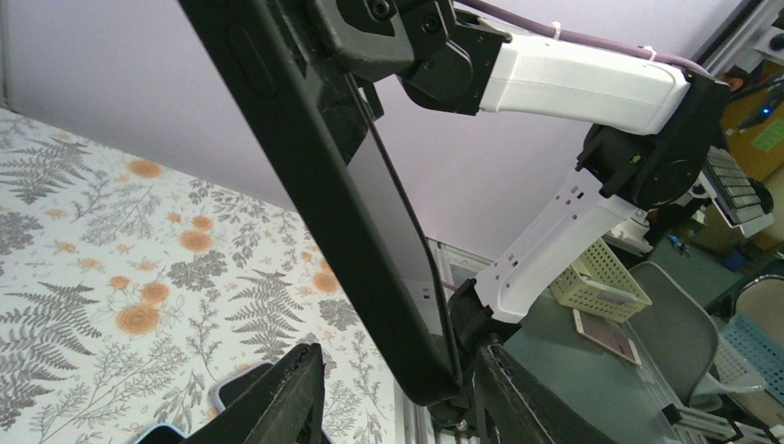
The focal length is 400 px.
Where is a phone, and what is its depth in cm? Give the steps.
Position in the image: (592, 326)
Opposite edges: (573, 316), (637, 353)
Size in pixels = √((637 − 573)² + (353 − 316)²) = 74 px
Actual size ≈ 15.8 cm
Depth = focal length × actual size / size in pixels = 400 × 15.8 / 74 = 85.4 cm
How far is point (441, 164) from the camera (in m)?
0.75
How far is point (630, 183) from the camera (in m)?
0.37
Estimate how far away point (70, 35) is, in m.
0.60
